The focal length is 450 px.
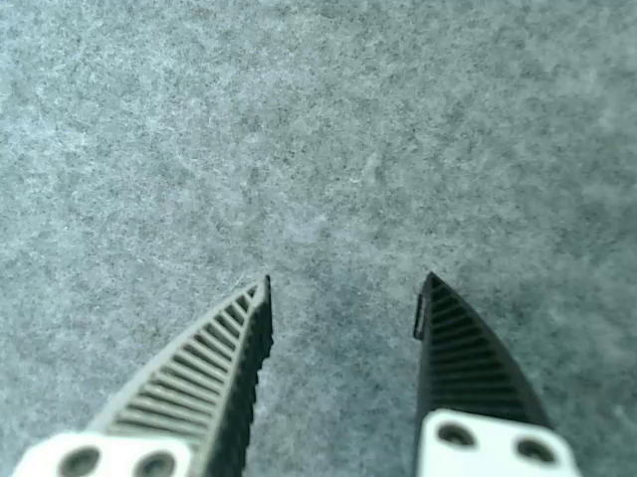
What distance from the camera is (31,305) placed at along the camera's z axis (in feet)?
0.681

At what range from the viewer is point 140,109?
0.205 metres

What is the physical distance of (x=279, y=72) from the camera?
0.197 meters

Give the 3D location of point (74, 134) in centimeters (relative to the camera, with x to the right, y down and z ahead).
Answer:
(-10.7, -4.5, 20.8)

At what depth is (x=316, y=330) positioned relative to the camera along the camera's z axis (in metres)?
0.191

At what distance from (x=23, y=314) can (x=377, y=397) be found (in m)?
0.163

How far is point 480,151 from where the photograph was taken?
0.605 ft

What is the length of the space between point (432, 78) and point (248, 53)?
3.14 inches

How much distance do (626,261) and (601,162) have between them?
0.131 feet

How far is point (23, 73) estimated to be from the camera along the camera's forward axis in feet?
0.699

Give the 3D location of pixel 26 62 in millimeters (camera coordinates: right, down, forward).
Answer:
(-132, -80, 213)

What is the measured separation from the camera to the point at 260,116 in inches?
7.77

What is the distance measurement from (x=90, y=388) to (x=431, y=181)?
17.4cm

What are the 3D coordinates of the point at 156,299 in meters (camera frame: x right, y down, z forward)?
(-0.067, 0.030, 0.201)

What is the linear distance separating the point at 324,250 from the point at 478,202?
6.5 centimetres

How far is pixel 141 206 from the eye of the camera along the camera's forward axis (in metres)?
0.203

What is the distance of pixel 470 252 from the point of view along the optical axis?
0.183m

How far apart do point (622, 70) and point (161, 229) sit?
0.201 m
